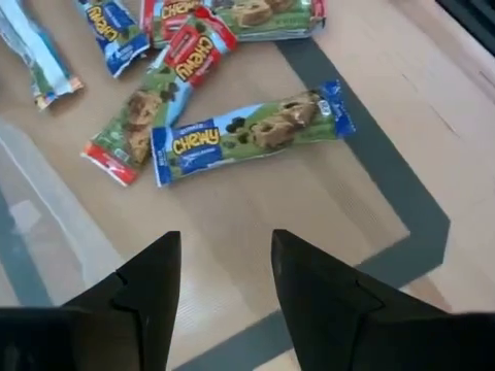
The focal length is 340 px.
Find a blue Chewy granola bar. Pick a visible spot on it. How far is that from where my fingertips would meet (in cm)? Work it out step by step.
Where the fingertips would meet: pixel (229, 247), depth ≈ 11.0 cm
Blue Chewy granola bar: pixel (124, 41), depth ≈ 25.5 cm
Ahead = object depth - fingertip depth = 25.5 - 11.0 = 14.5 cm
Right of the fingertips ≈ -6.7 cm
Down from the fingertips ≈ -13.2 cm
Total distance = √(ahead² + right² + down²) = √(14.5² + (-6.7)² + (-13.2)²) = 20.7 cm
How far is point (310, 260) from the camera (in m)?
0.082
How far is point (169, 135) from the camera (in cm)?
24.3
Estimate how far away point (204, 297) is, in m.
0.239
